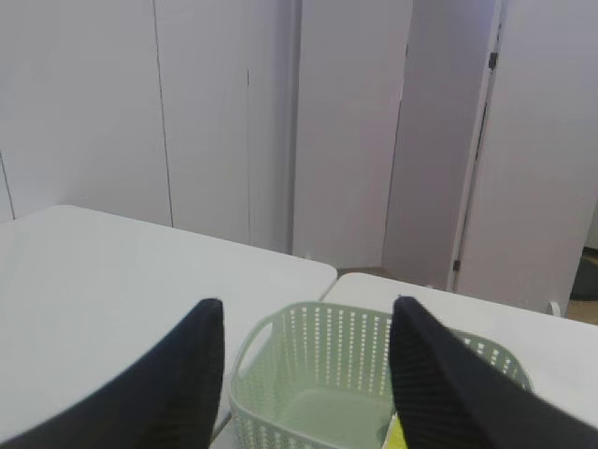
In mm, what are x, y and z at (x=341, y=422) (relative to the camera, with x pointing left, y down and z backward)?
(-38, 196, -425)

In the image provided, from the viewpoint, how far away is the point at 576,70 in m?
1.424

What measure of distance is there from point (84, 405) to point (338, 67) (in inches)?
67.01

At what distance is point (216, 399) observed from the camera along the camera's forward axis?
0.361 ft

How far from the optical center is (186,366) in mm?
85

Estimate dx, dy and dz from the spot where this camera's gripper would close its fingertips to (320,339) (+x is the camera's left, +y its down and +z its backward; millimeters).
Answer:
(-18, 96, -330)

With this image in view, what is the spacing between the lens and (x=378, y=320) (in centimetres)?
43.4

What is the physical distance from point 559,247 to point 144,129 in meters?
1.431

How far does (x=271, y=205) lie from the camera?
1.745 m

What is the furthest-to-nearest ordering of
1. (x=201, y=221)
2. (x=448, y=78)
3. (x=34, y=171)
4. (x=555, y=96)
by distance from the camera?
(x=448, y=78) → (x=555, y=96) → (x=201, y=221) → (x=34, y=171)

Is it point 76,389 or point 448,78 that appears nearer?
point 76,389

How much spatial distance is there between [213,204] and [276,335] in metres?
1.008

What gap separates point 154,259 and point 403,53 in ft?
4.247

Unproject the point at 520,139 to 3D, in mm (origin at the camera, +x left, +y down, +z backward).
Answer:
(-726, -227, -1522)

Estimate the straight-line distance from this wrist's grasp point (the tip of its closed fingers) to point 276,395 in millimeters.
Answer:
338

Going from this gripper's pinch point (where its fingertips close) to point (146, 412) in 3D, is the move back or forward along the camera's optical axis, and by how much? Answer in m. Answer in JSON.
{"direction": "back", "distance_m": 0.051}

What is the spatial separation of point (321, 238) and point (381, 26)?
33.16 inches

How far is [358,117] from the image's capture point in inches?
68.66

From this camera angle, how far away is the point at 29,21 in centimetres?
78.7

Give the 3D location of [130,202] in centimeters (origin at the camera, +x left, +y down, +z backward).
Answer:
(40.0, -1.5, -108.6)

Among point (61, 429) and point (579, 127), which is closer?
point (61, 429)

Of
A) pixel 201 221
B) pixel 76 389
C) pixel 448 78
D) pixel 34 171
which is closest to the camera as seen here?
pixel 76 389

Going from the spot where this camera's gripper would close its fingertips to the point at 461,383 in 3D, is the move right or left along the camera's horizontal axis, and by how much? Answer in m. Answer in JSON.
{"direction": "right", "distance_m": 0.025}

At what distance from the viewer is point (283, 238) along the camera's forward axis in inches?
75.38

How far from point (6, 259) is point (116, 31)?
1.676 feet

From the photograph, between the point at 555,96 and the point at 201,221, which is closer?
the point at 201,221

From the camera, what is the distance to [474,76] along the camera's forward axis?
1.515 metres
